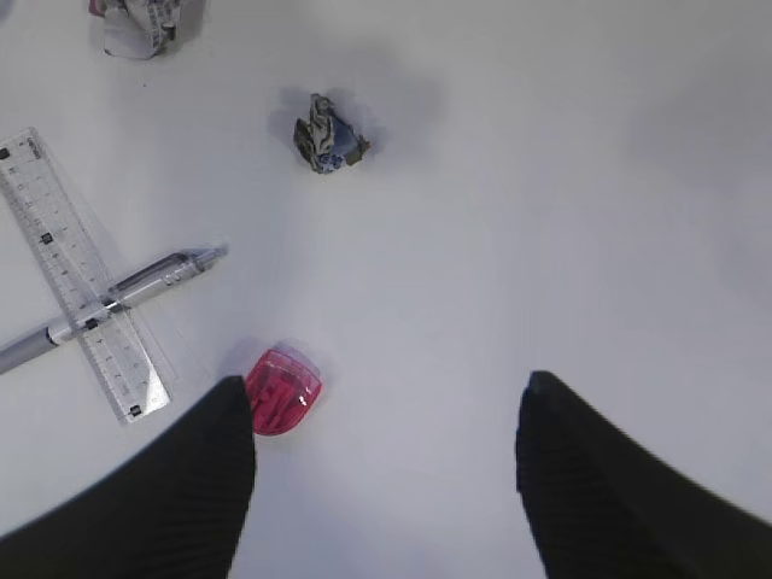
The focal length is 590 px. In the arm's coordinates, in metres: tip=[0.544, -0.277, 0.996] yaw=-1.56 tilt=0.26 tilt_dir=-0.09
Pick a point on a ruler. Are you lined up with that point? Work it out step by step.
Ruler: pixel (79, 276)
Where the gripper would land: (365, 251)
Gap right in the picture: about -0.150 m
Gap up in the picture: about -0.011 m
Picture right, in the arm's axes = (cos(yaw), sin(yaw)) = (cos(-1.56), sin(-1.56)) = (0.011, -1.000)
Picture up, in the arm's axes = (-sin(yaw), cos(yaw)) = (1.000, 0.011)
Move = gap right * picture right + gap up * picture up = -0.150 * (0.011, -1.000) + (-0.011) * (1.000, 0.011) = (-0.013, 0.150) m
Target = tip + move = (0.544, -0.277) + (-0.013, 0.150) = (0.531, -0.127) m
Length of the move = sqrt((-0.013)^2 + 0.150^2) = 0.151 m
Lined up (within 0.02 m)? 0.151 >= 0.02, so no
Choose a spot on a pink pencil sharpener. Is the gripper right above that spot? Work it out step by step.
Pink pencil sharpener: pixel (284, 393)
Where the gripper would land: (365, 251)
Gap right in the picture: about -0.044 m
Gap up in the picture: about -0.072 m
Picture right, in the arm's axes = (cos(yaw), sin(yaw)) = (cos(-1.56), sin(-1.56)) = (0.011, -1.000)
Picture up, in the arm's axes = (-sin(yaw), cos(yaw)) = (1.000, 0.011)
Move = gap right * picture right + gap up * picture up = -0.044 * (0.011, -1.000) + (-0.072) * (1.000, 0.011) = (-0.072, 0.043) m
Target = tip + move = (0.544, -0.277) + (-0.072, 0.043) = (0.472, -0.234) m
Length of the move = sqrt((-0.072)^2 + 0.043^2) = 0.084 m
Lined up (within 0.02 m)? 0.084 >= 0.02, so no
